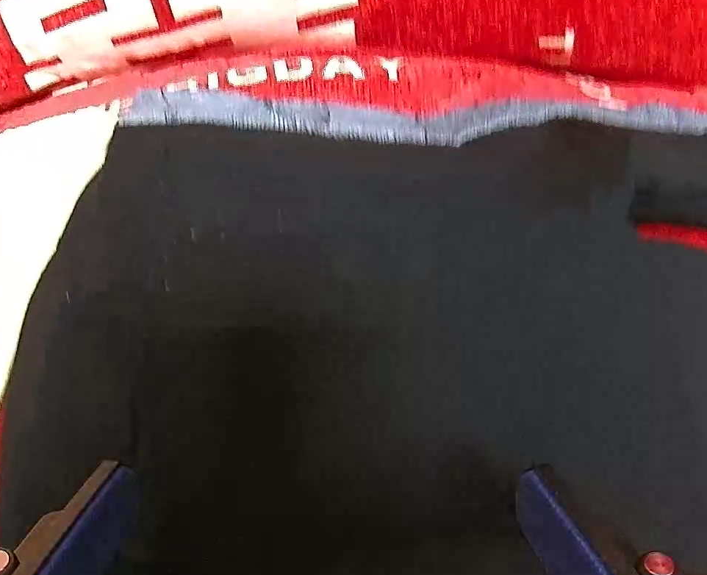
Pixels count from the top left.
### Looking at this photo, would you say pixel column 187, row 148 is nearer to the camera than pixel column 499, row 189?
no

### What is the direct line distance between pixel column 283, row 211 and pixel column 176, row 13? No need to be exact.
284 mm

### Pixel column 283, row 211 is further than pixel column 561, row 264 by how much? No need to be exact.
37 mm

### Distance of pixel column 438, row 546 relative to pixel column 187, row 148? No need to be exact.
242 mm

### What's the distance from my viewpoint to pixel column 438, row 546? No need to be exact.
129 mm

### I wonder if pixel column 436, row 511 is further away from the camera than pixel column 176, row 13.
no

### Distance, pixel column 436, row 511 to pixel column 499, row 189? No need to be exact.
148 mm

